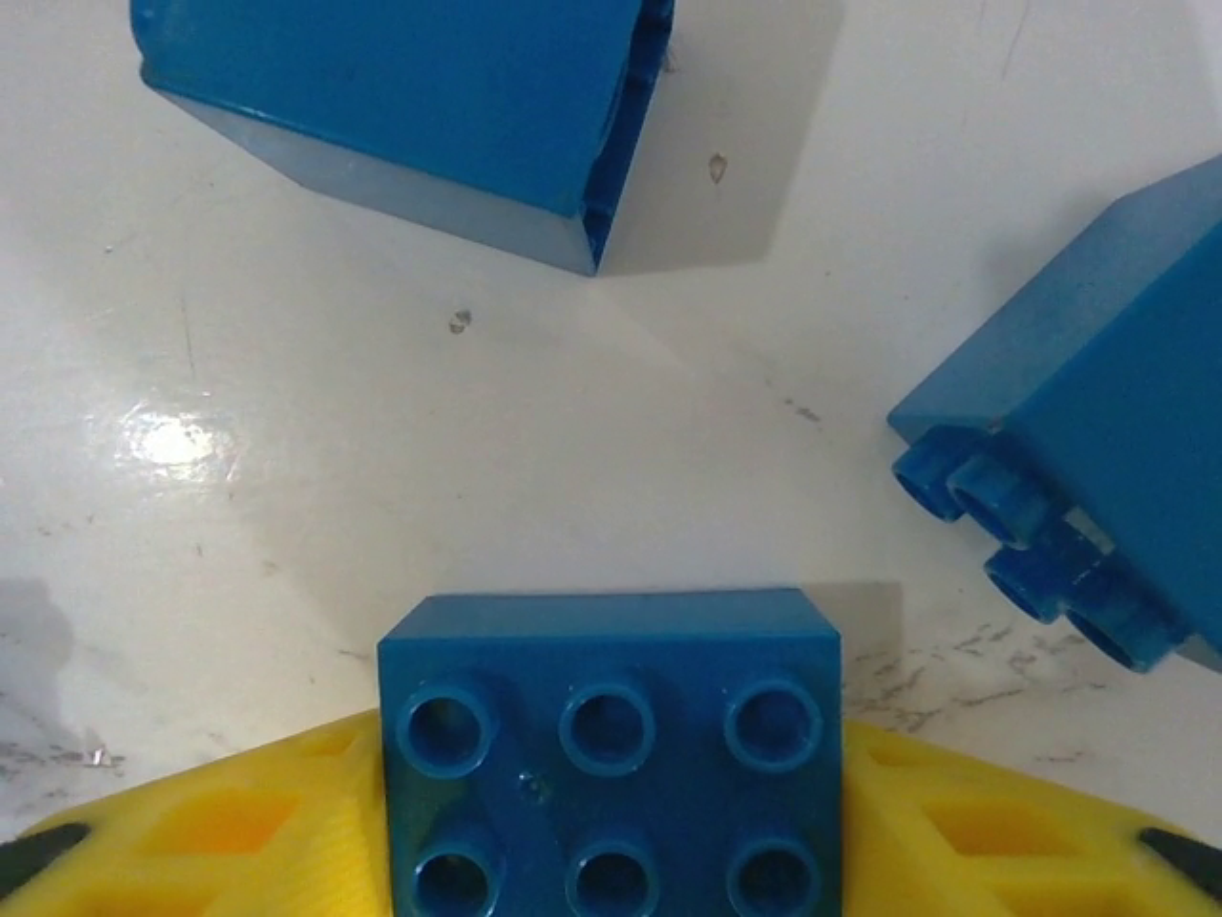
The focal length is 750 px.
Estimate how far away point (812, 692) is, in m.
0.076
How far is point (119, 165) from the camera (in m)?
0.093
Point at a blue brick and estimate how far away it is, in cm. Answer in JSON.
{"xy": [478, 119], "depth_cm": 6.1}
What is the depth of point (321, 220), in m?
0.093
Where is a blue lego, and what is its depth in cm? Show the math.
Position in the image: (604, 755)
Endpoints: (384, 752), (841, 752)
Apparent size = 841 − 384 = 457 px
Real size ≈ 4.7 cm
Distance = focal length × real size / apparent size = 750 × 4.7 / 457 = 7.7 cm
